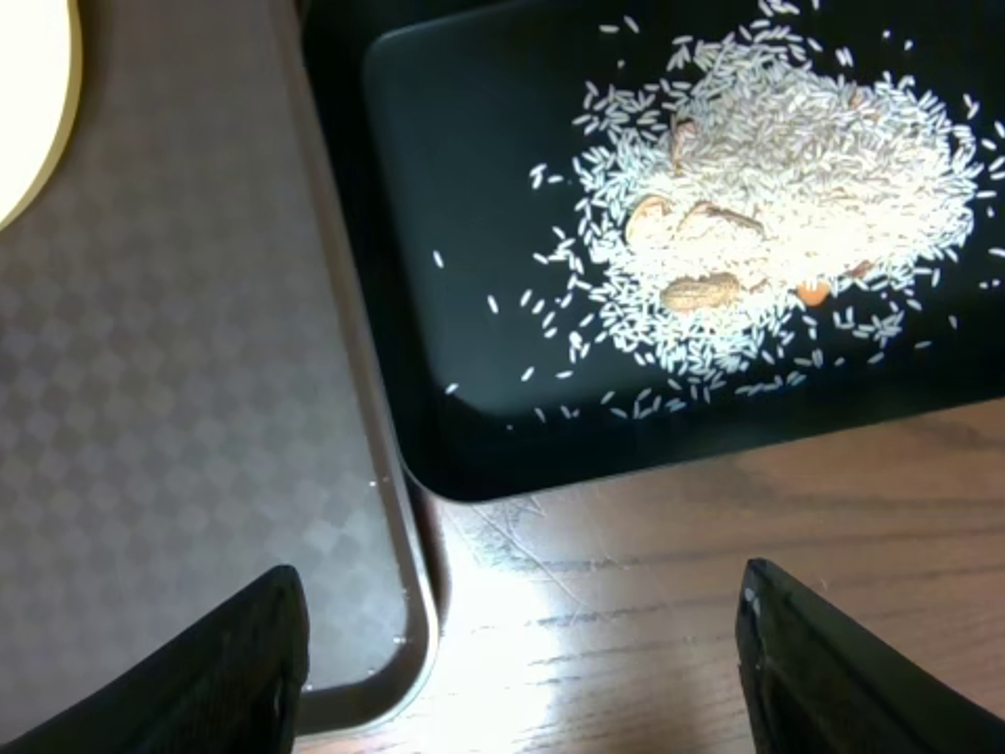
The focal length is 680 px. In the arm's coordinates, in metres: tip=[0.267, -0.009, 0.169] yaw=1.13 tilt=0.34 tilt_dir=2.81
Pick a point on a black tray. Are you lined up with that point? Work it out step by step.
Black tray: pixel (447, 76)
Going straight down, the gripper lands at: (529, 421)
Gap right in the image ≈ -0.032 m
Gap up in the image ≈ 0.134 m
Image right, in the arm's axes = (cos(yaw), sin(yaw)) = (cos(1.13), sin(1.13)) = (0.427, 0.904)
Image up, in the arm's axes = (-sin(yaw), cos(yaw)) = (-0.904, 0.427)
Move = gap right · image right + gap up · image up = -0.032 · (0.427, 0.904) + 0.134 · (-0.904, 0.427) = (-0.135, 0.028) m
New position = tip + move = (0.267, -0.009) + (-0.135, 0.028) = (0.132, 0.019) m
Length of the move = √((-0.135)² + 0.028²) = 0.138 m
Lined up (within 0.02 m)? 0.138 ≥ 0.02, so no
